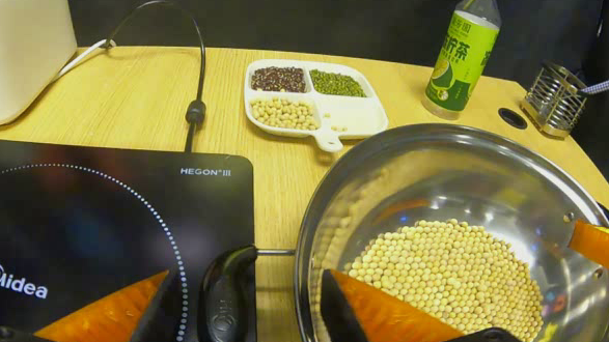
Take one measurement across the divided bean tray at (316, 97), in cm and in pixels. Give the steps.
Physical size ≈ 15.0 cm
Edge pixels: (244, 99), (386, 114)
Size in pixels = √((386 − 244)² + (114 − 99)²) = 143 px
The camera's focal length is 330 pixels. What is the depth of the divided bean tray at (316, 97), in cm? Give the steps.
Depth = focal length × physical size ÷ size in pixels = 330 × 15.0 ÷ 143 = 34.6 cm
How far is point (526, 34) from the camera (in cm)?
48.0
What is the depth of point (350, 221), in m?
0.193
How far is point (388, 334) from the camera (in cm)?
8.8
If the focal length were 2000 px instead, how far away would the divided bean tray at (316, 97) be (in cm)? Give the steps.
Depth = focal length × physical size ÷ size in pixels = 2000 × 15.0 ÷ 143 = 209.8 cm
